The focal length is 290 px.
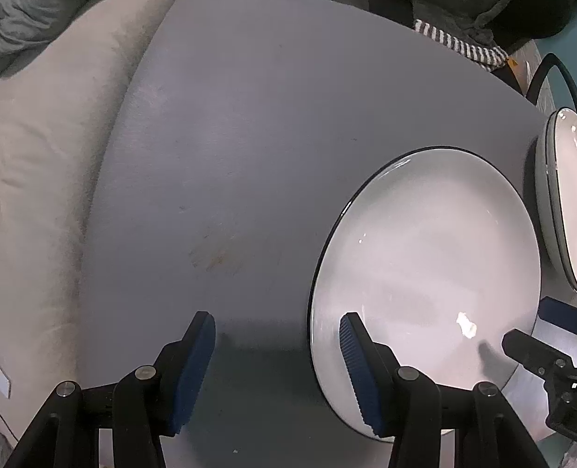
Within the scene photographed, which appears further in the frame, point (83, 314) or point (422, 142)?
point (422, 142)

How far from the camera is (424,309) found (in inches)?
6.00

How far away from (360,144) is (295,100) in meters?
0.04

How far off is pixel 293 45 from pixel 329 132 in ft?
0.22

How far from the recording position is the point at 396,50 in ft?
0.54

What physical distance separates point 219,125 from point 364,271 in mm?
110

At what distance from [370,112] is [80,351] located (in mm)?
230

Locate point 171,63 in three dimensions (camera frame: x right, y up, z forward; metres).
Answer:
(-0.070, 0.106, 0.141)

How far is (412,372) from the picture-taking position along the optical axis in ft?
0.24

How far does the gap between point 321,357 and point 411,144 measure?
135mm

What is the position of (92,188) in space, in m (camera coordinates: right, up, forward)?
(-0.115, 0.028, 0.137)

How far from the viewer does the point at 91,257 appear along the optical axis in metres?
0.13

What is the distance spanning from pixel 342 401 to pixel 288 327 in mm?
49

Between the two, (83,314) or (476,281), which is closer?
(83,314)

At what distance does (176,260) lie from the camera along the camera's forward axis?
13.9 cm

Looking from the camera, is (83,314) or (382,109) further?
(382,109)

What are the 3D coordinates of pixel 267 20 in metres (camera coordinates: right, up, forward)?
(-0.012, 0.144, 0.151)

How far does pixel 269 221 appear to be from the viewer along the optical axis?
14.6 cm

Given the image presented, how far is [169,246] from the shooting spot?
0.14 meters

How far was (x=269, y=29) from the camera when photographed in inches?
5.94

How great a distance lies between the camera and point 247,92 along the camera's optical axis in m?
0.15
